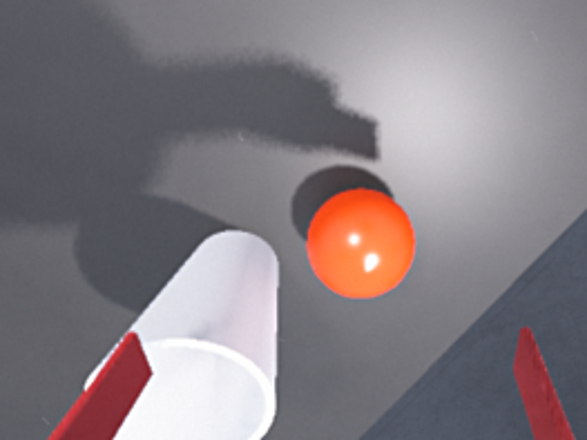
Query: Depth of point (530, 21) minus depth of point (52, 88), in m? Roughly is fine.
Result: -0.05
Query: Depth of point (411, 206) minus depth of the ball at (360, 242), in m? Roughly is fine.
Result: 0.05
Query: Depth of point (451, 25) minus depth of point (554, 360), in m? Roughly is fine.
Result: -0.93
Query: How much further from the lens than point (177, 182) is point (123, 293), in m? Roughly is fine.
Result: 0.04
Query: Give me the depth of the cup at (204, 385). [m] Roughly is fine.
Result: 0.22
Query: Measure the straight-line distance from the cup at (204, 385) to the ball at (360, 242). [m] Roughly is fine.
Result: 0.10
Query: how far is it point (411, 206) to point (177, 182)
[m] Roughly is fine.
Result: 0.13
